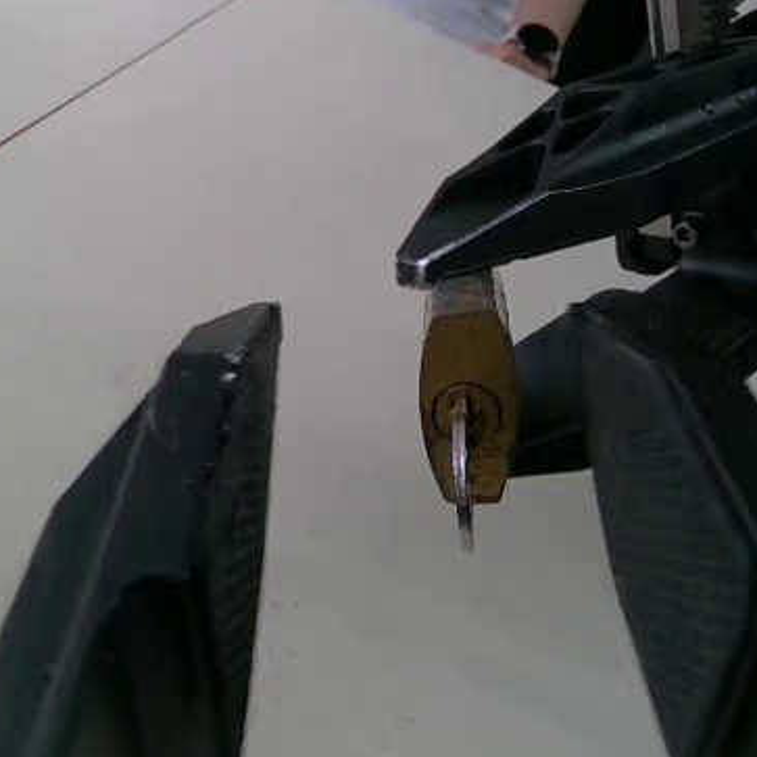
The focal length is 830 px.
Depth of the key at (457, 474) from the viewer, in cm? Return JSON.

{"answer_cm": 10.7}

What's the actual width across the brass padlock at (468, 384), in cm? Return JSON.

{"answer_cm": 1.2}

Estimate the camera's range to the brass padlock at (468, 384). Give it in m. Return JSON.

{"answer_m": 0.105}

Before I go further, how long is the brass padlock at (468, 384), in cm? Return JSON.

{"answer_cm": 3.1}

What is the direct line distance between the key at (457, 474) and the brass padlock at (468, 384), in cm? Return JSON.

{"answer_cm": 1.2}

